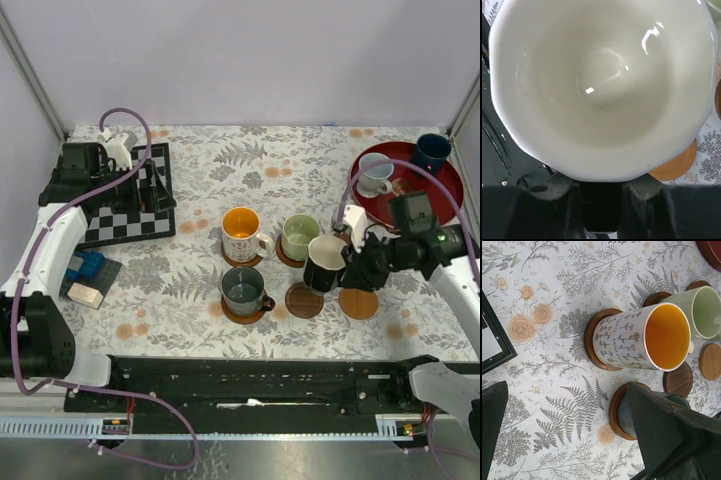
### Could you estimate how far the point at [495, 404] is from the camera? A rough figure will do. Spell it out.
Twelve centimetres.

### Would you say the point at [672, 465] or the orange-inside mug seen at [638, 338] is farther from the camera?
The orange-inside mug seen at [638, 338].

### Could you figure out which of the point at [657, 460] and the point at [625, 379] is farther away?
The point at [625, 379].

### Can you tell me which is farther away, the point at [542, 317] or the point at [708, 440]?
The point at [542, 317].

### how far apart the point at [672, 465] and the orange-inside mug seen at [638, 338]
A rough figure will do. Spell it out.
Nineteen centimetres.

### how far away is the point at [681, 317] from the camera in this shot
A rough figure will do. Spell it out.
Thirty centimetres.

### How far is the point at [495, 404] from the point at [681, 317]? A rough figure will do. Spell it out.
Twenty-six centimetres.

